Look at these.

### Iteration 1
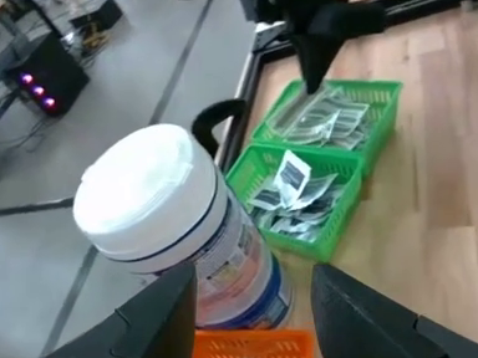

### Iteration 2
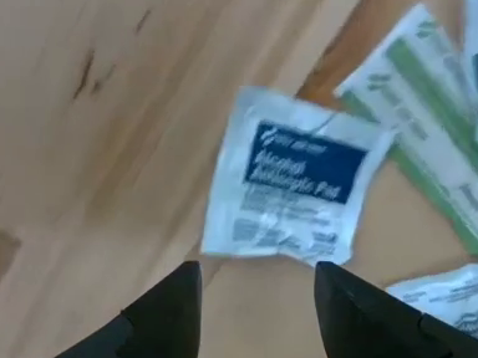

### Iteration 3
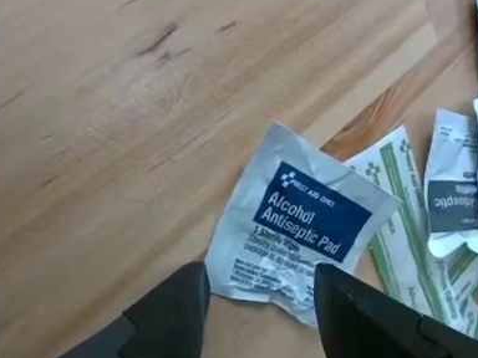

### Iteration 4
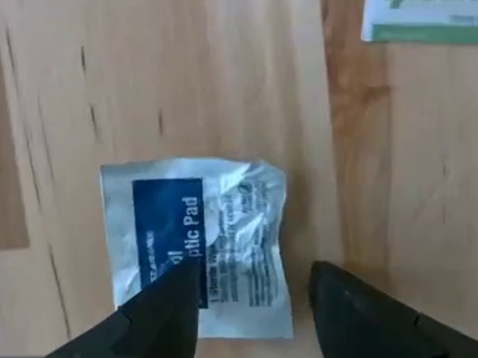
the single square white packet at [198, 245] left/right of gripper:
left
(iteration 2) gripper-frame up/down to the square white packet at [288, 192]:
up by 20 mm
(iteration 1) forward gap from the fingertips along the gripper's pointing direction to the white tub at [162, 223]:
147 mm
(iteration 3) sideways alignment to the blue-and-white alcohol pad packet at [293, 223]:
right by 9 mm
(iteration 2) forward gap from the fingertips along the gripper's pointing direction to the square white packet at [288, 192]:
19 mm
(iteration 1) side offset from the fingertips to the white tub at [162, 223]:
left by 52 mm
